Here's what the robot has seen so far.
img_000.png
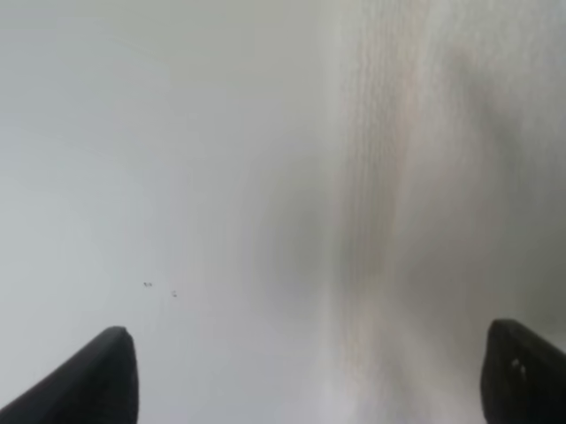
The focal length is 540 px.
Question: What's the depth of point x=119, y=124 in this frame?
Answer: 17 cm

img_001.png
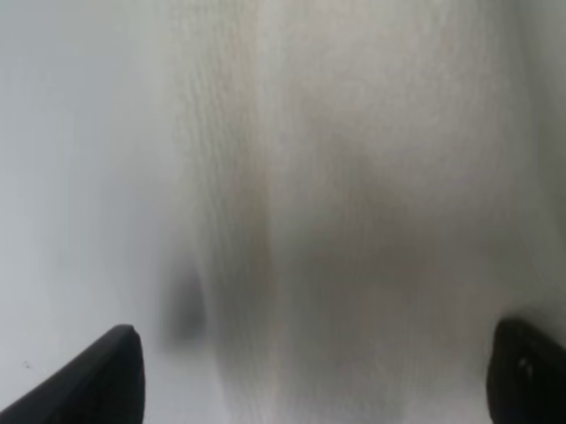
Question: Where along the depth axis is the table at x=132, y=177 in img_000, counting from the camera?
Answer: 17 cm

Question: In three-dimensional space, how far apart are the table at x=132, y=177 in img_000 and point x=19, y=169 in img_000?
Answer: 4 cm

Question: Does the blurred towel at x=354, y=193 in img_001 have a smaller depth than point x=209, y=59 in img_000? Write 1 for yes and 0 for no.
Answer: 1

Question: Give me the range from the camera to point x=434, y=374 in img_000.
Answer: 17 cm

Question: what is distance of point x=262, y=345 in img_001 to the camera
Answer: 13 cm

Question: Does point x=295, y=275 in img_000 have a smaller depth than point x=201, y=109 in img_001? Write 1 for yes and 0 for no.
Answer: 0

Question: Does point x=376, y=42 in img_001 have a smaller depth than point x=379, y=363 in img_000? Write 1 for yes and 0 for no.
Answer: 1

